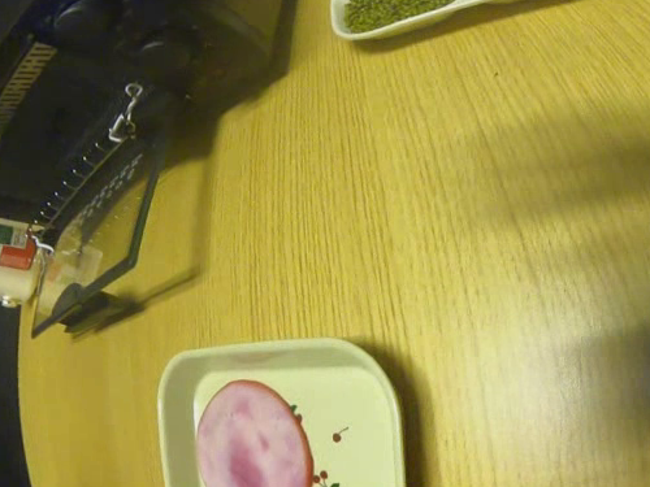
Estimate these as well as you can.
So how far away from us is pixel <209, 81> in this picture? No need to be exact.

10 inches

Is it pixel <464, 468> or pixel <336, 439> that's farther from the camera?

Pixel <336, 439>

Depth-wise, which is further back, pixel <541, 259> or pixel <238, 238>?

Pixel <238, 238>

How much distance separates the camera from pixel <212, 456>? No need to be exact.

7 inches

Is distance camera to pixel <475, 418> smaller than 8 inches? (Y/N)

Y

